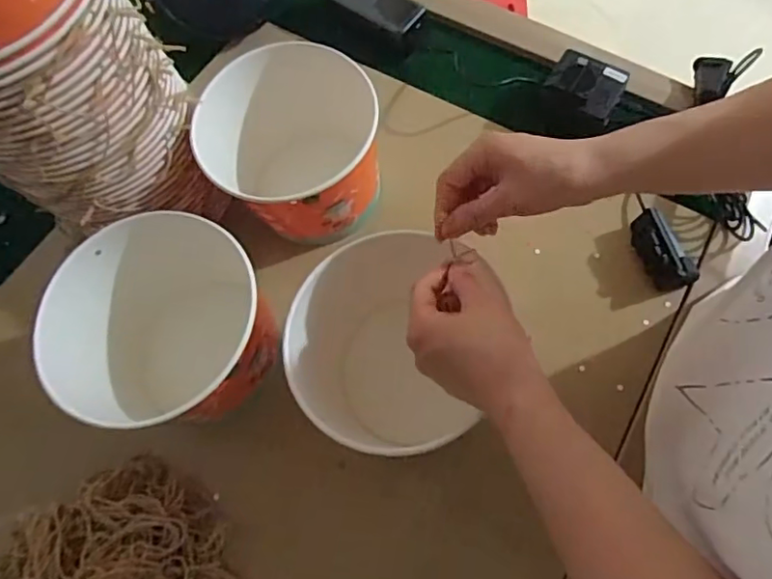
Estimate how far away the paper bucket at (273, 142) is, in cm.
56.3
